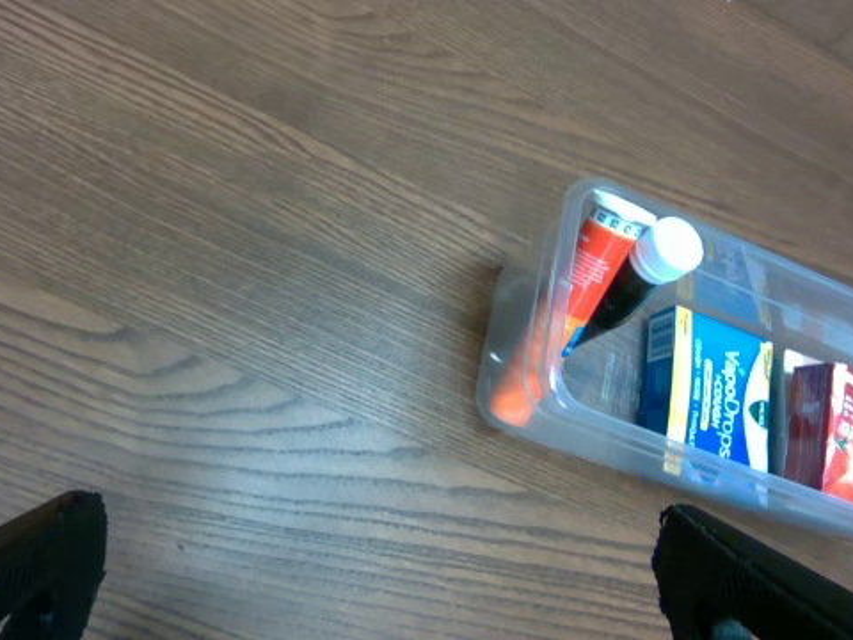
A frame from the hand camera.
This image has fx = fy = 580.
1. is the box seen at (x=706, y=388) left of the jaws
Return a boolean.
false
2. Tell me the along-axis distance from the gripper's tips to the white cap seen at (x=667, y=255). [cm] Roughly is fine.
About 20 centimeters, forward only.
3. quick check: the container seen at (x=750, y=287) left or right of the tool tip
Right, no doubt.
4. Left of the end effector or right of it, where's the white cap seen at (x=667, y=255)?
The white cap seen at (x=667, y=255)? right.
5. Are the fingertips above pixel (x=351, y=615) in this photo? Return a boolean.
True.
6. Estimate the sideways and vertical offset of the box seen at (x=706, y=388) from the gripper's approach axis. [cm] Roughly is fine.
Shift 21 centimeters right and 13 centimeters down.
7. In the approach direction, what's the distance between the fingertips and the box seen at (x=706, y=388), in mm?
Around 244 millimeters forward.
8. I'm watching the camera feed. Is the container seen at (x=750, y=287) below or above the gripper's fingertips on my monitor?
The container seen at (x=750, y=287) appears above the gripper's fingertips in the frame.
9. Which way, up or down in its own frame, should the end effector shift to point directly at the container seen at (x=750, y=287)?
Move down.
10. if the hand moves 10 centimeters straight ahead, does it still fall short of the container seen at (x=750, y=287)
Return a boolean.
true
